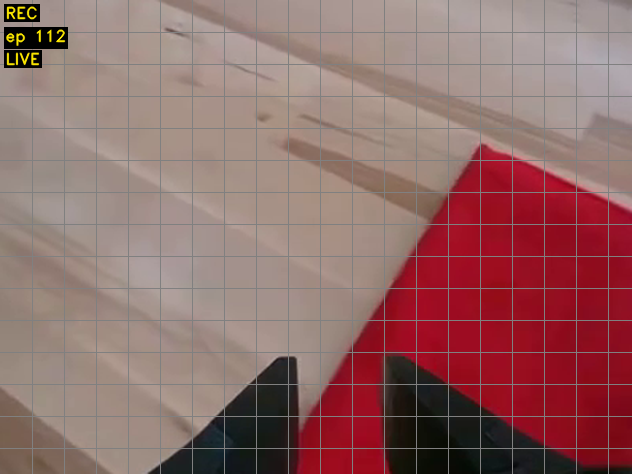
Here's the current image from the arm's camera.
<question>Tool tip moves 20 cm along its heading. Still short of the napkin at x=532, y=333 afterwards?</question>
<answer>No</answer>
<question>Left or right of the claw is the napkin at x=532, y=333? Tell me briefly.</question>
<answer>The answer is right.</answer>
